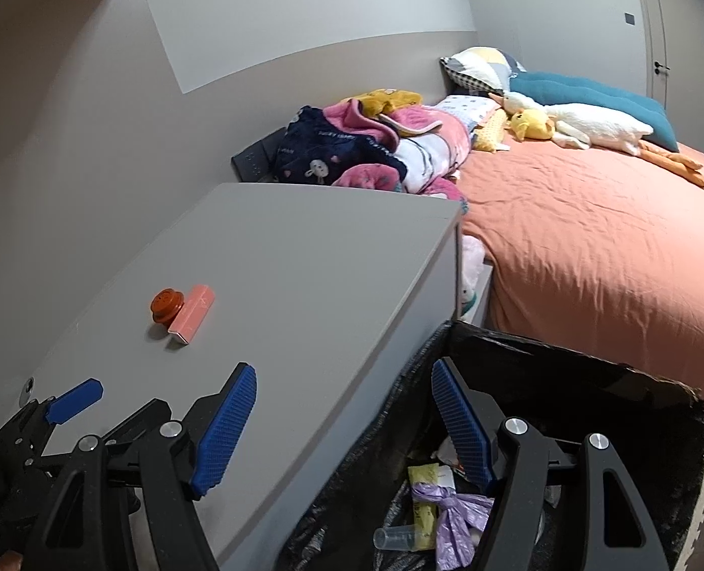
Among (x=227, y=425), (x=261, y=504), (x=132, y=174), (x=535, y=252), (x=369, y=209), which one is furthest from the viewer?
(x=535, y=252)

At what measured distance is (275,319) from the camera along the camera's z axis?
0.28m

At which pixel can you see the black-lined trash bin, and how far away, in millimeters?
(595,386), 258 millimeters

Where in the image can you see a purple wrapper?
(453, 522)

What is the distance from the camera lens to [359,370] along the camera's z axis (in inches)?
8.81

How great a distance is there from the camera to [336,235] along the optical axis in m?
0.35

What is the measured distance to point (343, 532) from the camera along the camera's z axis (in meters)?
0.25

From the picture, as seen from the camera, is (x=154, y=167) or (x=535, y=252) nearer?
(x=154, y=167)

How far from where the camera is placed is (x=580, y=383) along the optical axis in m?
0.27

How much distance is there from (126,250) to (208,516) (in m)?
0.50

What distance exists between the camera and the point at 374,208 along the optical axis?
372 mm

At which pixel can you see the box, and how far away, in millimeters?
[193, 313], 289 millimeters

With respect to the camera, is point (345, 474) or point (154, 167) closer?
point (345, 474)

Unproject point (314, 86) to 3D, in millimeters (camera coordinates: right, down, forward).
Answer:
(-100, -551, 727)

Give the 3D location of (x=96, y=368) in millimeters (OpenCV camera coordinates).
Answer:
(-328, 107, 286)

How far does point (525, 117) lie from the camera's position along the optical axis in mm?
1040

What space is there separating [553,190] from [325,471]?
98.0 cm

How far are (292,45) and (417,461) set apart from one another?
946mm

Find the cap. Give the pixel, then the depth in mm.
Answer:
[167,304], 285 mm

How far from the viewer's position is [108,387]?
260mm

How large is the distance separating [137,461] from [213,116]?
659 millimetres

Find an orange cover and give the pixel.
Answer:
(595,240)
